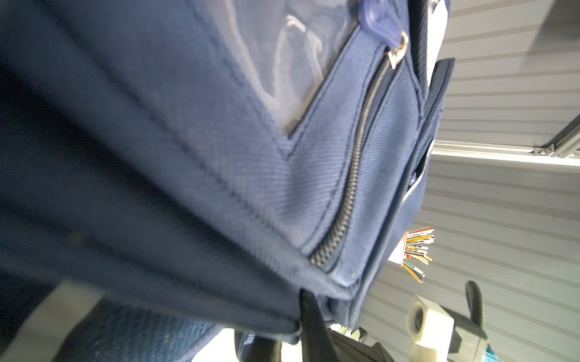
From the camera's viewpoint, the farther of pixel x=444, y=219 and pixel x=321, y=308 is pixel x=444, y=219.
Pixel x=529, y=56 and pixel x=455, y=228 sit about 47.4 centimeters from each other.
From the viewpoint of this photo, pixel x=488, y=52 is 43.9 centimeters away.
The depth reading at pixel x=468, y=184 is 69.9 centimeters.
